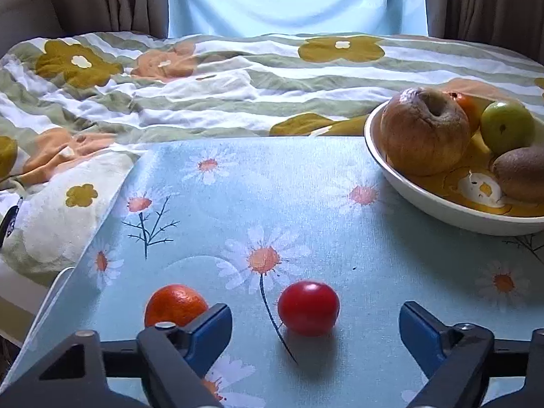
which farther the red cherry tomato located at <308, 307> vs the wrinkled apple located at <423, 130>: wrinkled apple
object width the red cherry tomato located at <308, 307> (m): 0.03
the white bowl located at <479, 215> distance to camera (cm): 22
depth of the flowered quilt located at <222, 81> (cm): 92
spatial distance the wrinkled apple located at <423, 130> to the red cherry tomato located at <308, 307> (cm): 15
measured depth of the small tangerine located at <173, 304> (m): 0.18
